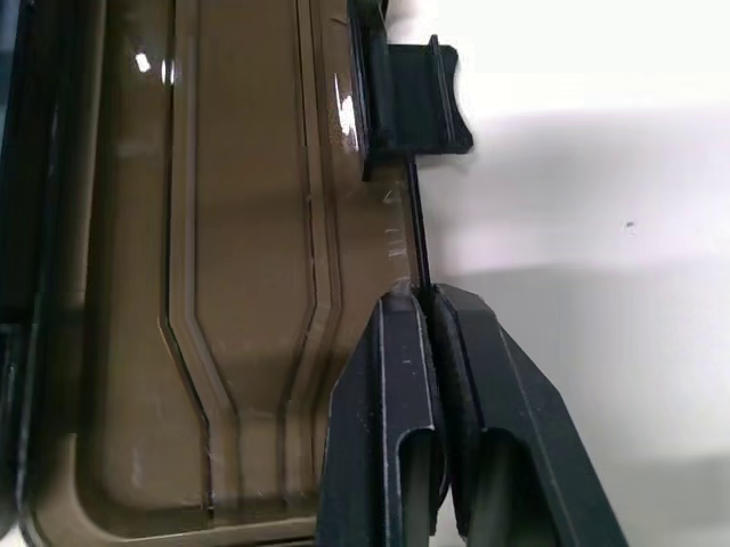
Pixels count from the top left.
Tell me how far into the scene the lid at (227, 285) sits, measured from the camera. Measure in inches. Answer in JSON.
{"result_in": 4.1}
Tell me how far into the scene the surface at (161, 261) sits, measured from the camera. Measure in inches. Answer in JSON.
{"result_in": 4.1}
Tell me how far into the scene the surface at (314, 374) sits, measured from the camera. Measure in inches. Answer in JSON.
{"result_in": 3.9}
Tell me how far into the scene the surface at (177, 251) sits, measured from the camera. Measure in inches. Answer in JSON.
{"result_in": 4.2}
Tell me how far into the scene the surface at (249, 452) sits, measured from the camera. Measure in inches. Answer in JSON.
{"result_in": 3.7}
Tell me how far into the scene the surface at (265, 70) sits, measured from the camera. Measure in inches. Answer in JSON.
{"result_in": 4.9}
